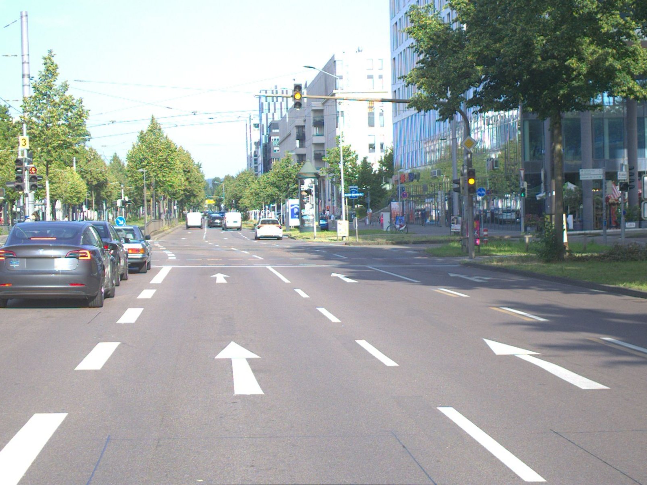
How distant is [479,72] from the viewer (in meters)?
38.5

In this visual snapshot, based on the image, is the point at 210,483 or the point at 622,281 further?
the point at 622,281

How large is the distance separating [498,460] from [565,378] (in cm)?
469

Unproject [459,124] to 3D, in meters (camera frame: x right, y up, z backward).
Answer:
(3.79, 3.27, -38.71)

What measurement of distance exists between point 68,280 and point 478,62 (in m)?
18.8

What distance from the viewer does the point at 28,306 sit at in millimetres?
22355

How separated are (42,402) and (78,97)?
1490 inches

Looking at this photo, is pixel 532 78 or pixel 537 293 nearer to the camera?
pixel 537 293

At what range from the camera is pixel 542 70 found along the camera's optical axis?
122 ft

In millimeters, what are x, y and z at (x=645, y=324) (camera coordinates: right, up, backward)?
(4836, -1228, -20851)

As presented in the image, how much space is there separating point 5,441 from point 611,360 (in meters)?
7.79

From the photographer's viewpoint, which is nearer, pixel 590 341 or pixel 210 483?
pixel 210 483

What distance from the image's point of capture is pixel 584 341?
57.9ft

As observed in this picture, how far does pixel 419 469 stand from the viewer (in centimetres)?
850

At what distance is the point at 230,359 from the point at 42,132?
115ft

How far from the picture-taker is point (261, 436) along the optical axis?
9.71 meters

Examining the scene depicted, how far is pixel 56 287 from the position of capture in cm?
2194

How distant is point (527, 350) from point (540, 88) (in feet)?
73.4

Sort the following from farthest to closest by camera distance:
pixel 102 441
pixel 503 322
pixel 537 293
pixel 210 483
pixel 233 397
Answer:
1. pixel 537 293
2. pixel 503 322
3. pixel 233 397
4. pixel 102 441
5. pixel 210 483

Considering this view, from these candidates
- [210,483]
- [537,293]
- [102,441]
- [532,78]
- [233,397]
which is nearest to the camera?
[210,483]

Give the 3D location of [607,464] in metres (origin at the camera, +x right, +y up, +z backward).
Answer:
(1.76, -1.37, -8.60)

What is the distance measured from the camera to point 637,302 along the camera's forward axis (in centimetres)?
2600

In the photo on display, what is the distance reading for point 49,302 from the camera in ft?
72.2
